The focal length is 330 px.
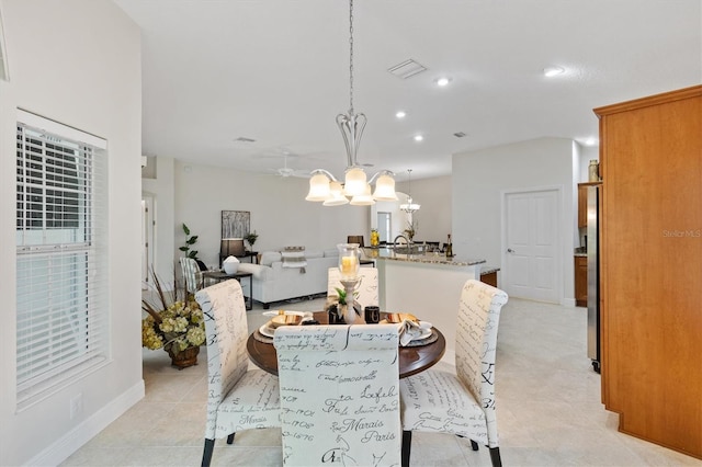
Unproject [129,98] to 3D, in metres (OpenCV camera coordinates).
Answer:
(-1.62, -1.00, 2.40)

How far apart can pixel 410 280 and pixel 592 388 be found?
1773 millimetres

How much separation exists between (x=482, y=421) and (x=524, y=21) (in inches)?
106

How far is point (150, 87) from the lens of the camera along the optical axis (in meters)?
3.52

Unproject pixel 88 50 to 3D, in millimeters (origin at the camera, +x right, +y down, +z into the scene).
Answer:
(-1631, -1134, 2025)

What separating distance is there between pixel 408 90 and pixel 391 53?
830mm

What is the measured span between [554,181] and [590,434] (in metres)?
4.46

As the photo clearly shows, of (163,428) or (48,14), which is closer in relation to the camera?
(48,14)

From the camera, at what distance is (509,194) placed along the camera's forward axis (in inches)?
239

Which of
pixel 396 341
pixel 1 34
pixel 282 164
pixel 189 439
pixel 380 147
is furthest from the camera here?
pixel 282 164

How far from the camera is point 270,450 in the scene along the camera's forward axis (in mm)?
1914

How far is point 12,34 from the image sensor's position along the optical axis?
1576 mm

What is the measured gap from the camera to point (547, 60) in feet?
9.78

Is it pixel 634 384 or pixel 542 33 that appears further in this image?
pixel 542 33

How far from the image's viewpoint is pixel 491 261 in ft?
20.6

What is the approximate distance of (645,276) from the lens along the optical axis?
195cm

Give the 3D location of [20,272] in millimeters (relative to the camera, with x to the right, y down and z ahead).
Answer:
(-1686, 198, 1663)

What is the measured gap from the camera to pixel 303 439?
45.4 inches

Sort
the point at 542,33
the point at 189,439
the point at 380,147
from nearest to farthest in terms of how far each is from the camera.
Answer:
the point at 189,439 → the point at 542,33 → the point at 380,147

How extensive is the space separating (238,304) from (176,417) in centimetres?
100

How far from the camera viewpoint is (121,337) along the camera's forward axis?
2.26m

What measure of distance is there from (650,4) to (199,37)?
330 centimetres

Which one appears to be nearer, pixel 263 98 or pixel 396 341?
pixel 396 341
